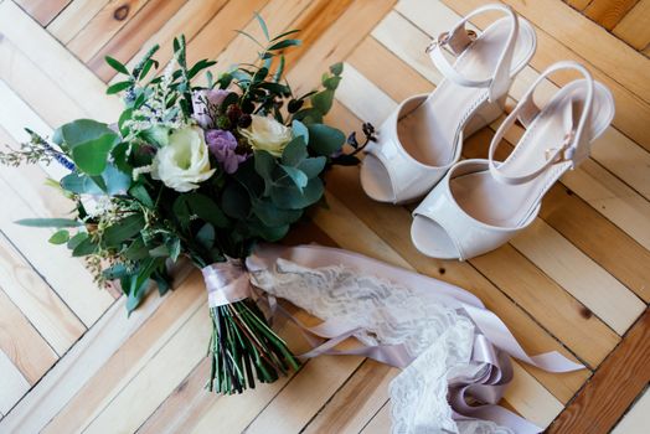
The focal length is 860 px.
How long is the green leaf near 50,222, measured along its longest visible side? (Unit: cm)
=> Roughly 7.1 cm.
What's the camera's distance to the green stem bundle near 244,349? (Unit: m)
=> Roughly 1.069 m.
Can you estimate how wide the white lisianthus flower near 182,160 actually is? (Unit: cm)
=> 6.7 cm or so.
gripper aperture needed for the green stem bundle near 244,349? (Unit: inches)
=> That'd be about 3.5 in.
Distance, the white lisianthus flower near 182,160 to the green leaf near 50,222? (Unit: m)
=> Just about 0.181 m.
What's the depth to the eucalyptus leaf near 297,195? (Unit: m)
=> About 1.015 m from the camera.
